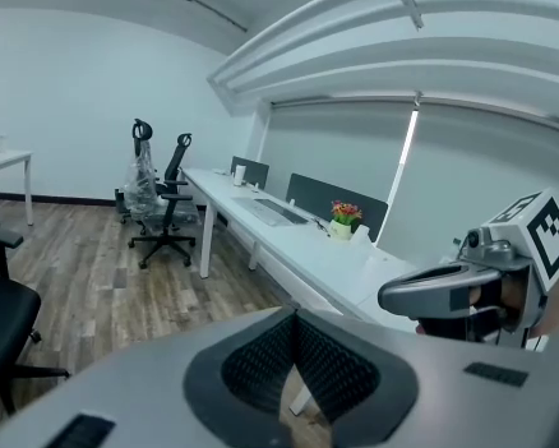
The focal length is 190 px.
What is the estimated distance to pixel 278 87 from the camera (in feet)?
6.158

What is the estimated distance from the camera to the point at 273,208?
116.4cm

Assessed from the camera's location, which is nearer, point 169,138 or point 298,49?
point 298,49

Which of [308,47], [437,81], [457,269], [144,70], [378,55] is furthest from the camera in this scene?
[144,70]

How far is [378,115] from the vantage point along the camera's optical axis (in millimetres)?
1217

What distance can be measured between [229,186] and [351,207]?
1.085 meters

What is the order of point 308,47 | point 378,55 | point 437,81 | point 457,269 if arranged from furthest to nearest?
point 308,47, point 378,55, point 437,81, point 457,269

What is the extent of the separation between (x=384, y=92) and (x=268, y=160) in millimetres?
1501

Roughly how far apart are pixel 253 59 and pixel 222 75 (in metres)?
0.834

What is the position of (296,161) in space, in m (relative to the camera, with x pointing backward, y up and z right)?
(-1.921, 0.648, 0.174)

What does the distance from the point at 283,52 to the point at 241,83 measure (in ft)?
3.934

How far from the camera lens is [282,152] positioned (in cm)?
209.6

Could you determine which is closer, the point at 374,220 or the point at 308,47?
the point at 374,220

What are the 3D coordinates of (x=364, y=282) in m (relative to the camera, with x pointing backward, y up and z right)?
(-0.593, -0.198, 0.280)

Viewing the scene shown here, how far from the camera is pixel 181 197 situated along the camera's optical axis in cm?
139.2

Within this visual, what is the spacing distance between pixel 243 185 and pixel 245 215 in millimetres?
930

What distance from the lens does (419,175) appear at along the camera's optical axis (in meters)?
1.023

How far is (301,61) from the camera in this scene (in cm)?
140.2

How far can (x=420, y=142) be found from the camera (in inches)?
39.34

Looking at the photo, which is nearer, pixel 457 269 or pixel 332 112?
pixel 457 269

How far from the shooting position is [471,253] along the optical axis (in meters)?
0.147

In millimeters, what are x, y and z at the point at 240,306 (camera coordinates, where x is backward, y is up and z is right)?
(-1373, -618, -293)

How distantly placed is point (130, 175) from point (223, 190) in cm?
73.4
